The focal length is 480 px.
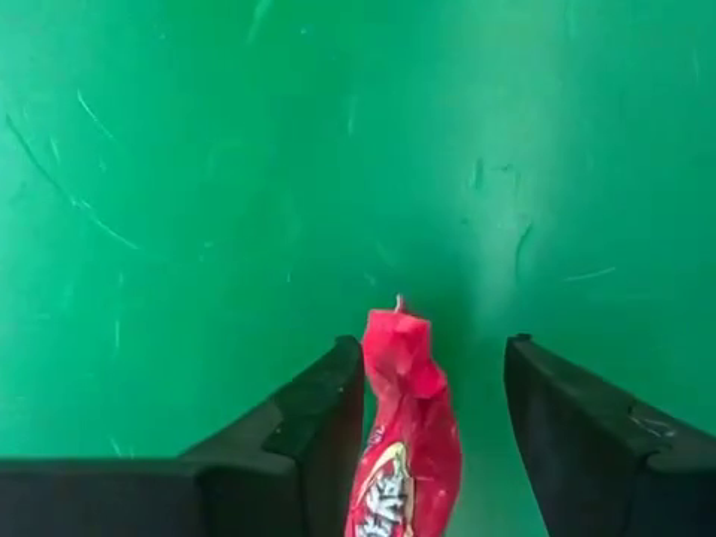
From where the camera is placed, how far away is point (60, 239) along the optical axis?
0.145 metres

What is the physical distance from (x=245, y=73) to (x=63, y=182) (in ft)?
0.202

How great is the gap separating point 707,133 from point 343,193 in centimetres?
10.1

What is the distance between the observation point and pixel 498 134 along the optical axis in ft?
0.432

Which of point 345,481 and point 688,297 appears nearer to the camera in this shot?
point 345,481

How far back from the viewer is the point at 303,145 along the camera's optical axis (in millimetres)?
137

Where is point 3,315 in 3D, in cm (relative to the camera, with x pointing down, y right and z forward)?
(1.4, -10.3, 14.7)

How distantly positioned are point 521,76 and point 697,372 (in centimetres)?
9.4

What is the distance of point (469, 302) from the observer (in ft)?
0.429

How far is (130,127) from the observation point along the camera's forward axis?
14.3 cm

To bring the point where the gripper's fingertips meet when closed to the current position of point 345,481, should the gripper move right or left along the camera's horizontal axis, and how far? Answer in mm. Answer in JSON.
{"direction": "left", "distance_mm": 20}

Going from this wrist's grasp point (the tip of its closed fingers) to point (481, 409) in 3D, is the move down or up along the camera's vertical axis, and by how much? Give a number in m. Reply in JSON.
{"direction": "down", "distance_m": 0.018}

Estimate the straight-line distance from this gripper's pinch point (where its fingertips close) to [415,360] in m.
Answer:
0.006

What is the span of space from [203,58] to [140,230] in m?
0.052

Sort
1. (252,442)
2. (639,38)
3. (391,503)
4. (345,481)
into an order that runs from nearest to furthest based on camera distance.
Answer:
(252,442), (345,481), (391,503), (639,38)

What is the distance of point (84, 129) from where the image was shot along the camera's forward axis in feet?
0.476

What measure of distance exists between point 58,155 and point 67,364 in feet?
0.199

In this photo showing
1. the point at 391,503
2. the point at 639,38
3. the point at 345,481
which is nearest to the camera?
the point at 345,481

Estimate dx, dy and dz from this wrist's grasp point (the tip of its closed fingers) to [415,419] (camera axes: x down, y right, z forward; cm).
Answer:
(1.5, -0.5, 0.2)

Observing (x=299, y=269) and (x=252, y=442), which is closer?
(x=252, y=442)

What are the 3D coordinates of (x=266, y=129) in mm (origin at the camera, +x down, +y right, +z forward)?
(-39, -26, 139)

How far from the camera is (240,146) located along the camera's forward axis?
139mm

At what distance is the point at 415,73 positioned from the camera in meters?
0.134

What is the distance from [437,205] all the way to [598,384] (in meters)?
0.069

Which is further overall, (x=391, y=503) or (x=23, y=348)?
(x=23, y=348)

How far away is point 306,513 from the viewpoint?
2.44 inches

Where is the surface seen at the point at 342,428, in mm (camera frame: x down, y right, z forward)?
(27, -2, 80)
